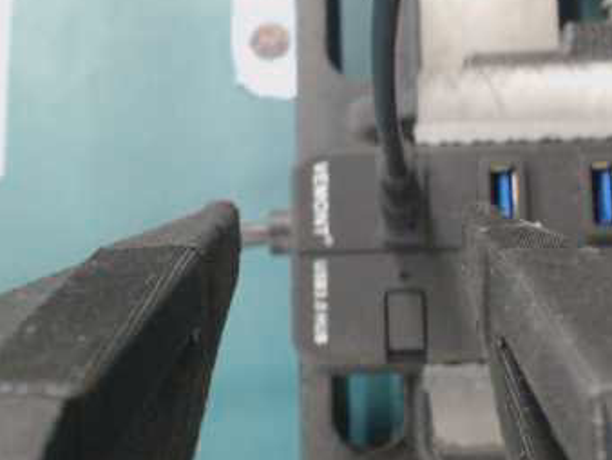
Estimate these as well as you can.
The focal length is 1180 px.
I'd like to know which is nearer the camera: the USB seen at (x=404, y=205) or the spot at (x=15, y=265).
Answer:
It looks like the USB seen at (x=404, y=205) is nearer.
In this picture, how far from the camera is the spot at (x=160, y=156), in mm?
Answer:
About 312mm from the camera.
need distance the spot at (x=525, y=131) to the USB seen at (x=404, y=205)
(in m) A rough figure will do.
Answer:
Somewhere around 0.04m.
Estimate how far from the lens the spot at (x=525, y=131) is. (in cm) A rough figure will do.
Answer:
Looks like 25cm.
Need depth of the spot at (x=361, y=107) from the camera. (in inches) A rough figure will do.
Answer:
Around 12in.
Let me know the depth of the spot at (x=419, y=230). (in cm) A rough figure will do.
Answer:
Roughly 24cm.
